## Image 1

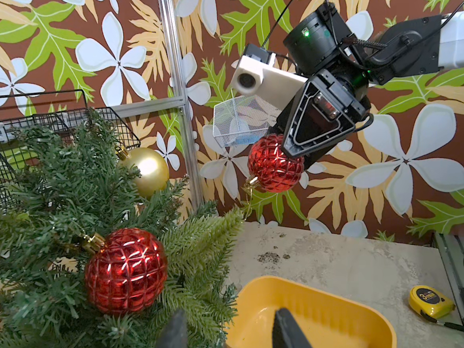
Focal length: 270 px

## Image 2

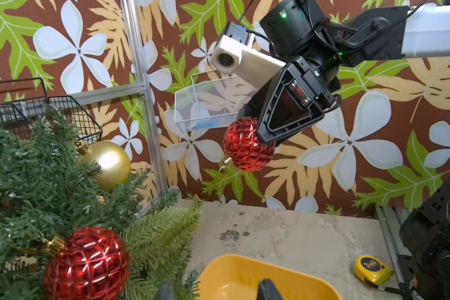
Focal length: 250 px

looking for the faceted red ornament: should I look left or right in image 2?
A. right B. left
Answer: B
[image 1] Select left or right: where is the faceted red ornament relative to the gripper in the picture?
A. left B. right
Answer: A
